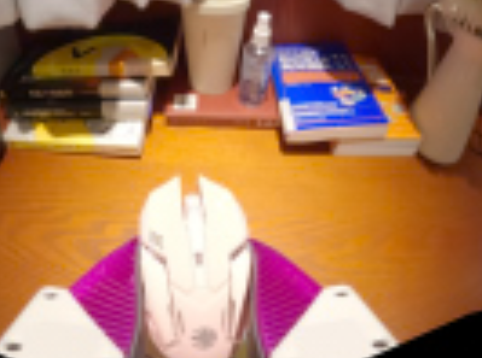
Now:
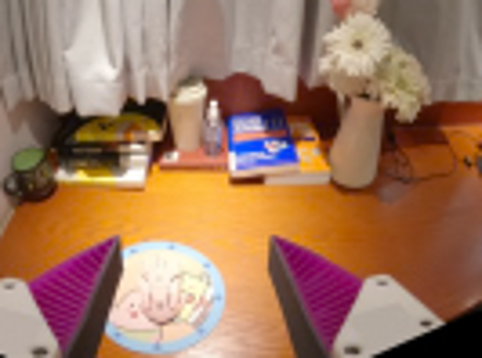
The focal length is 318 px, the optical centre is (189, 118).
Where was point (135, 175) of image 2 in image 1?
[127, 133]
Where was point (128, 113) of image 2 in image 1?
[117, 33]
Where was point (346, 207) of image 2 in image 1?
[438, 193]
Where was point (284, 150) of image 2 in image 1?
[363, 101]
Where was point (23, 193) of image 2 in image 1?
out of view
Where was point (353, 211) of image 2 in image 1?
[447, 199]
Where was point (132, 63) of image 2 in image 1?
out of view
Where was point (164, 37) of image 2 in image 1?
out of view
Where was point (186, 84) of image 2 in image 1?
out of view
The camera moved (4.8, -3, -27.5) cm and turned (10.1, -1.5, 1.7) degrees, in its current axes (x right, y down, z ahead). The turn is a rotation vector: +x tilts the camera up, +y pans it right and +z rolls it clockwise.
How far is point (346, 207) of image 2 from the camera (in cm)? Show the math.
Same point in image 1: (438, 193)
Lens distortion: too large to triangulate
Depth by eye ≈ 57.8 cm
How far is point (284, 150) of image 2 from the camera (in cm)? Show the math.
Same point in image 1: (363, 101)
Lens distortion: too large to triangulate
Depth by eye ≈ 66.1 cm
